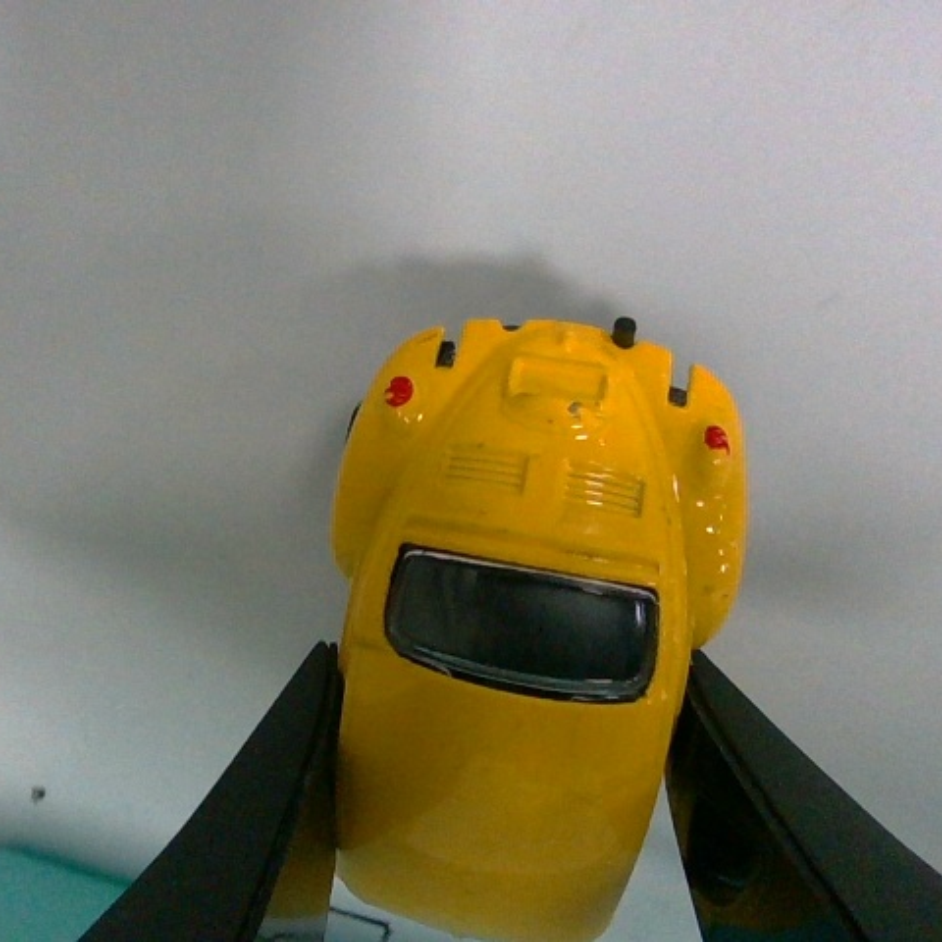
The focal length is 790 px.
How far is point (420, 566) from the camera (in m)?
0.076
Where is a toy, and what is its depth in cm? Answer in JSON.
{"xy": [515, 668], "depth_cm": 7.4}
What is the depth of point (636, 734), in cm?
7.4
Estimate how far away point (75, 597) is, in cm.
14.8
